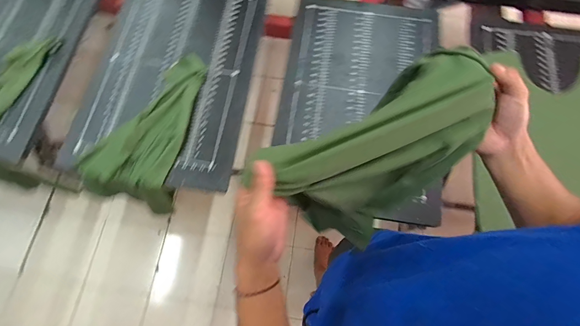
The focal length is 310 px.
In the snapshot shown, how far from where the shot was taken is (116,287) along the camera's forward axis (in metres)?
1.50

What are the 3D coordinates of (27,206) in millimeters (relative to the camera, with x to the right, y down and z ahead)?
(-1336, 223, 1573)

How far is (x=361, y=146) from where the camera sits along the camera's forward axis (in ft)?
1.13

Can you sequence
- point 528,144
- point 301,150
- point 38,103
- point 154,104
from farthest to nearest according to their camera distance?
point 38,103, point 154,104, point 528,144, point 301,150

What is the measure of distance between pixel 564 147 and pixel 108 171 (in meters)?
1.32

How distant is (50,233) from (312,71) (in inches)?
61.25

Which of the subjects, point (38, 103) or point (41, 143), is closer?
point (38, 103)

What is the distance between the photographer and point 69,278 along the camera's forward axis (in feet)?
4.86

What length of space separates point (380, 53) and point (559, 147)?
0.70 m

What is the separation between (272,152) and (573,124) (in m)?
1.06

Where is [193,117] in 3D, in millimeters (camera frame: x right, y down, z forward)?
(-239, -114, 763)

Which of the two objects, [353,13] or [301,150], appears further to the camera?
[353,13]

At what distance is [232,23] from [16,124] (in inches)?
23.90

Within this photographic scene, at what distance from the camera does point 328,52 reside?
2.717 feet

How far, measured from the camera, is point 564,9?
0.90 m

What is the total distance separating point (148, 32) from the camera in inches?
32.57

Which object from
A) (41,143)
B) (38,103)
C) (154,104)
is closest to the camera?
(154,104)

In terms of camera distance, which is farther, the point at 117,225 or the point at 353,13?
the point at 117,225

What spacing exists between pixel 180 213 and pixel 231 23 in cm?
115.0

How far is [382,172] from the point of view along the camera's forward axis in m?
0.38

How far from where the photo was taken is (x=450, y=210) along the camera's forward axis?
1508 mm

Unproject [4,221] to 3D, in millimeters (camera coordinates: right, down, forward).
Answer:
(-1456, 296, 1575)

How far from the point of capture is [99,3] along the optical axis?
3.176 feet
